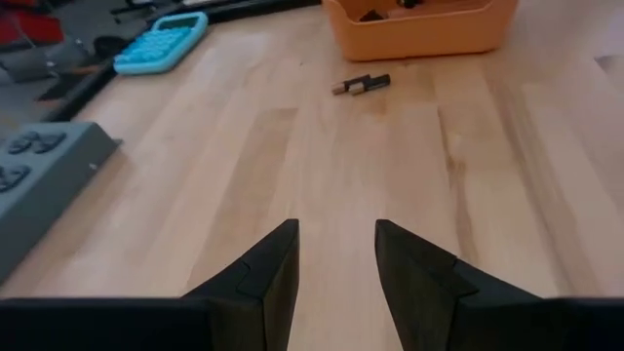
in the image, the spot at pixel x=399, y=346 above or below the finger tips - Below.
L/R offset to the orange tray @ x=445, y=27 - Right 12.2 cm.
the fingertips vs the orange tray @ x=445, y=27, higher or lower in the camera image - Lower.
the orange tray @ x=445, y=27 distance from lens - 31.9 cm.
